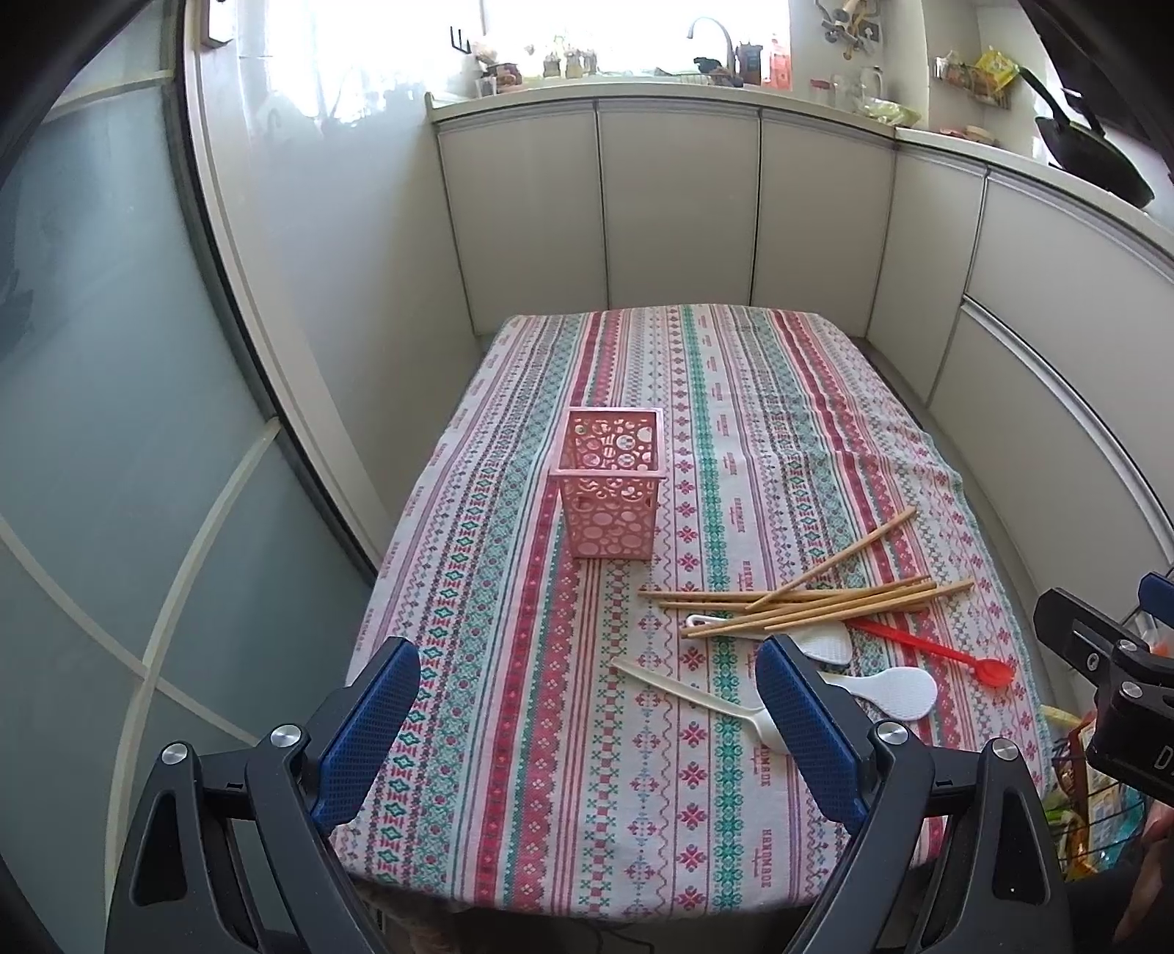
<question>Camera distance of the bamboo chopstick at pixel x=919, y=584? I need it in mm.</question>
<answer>Approximately 326 mm.</answer>
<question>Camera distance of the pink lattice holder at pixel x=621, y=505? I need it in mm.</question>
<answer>Approximately 322 mm.</answer>
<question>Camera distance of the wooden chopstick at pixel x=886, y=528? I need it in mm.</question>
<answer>Approximately 366 mm.</answer>
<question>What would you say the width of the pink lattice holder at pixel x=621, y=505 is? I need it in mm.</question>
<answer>Approximately 70 mm.</answer>
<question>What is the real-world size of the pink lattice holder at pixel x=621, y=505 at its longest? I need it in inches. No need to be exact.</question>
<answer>5 in.</answer>
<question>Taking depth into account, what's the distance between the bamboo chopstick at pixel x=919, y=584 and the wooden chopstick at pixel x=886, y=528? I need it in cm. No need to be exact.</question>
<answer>It comes to 7 cm.</answer>
